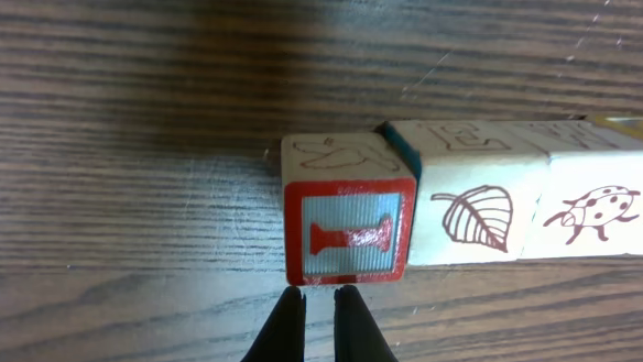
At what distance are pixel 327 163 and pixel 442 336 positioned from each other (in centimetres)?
10.5

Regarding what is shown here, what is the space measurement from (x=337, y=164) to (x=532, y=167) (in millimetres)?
44

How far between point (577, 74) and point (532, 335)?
0.11 m

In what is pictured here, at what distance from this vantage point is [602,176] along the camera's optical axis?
0.08 m

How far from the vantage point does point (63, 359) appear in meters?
0.13

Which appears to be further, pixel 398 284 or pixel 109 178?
pixel 398 284

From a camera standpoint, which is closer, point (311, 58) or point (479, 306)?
point (311, 58)

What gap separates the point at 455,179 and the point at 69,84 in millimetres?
99

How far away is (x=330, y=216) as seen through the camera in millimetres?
81

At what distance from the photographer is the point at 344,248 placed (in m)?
0.09

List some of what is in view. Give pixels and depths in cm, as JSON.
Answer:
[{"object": "blocks", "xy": [468, 218], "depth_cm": 8.5}, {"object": "table", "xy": [127, 90], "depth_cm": 9.3}]

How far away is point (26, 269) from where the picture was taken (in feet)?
0.37

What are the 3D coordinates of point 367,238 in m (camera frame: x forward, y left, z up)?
(0.084, -0.011, -0.013)

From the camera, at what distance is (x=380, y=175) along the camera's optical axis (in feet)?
0.26

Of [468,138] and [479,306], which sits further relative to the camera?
[479,306]

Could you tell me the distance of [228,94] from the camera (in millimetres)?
96

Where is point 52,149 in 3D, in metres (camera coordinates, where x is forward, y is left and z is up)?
(0.098, 0.075, 0.009)

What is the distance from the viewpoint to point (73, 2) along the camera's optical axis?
0.08 m
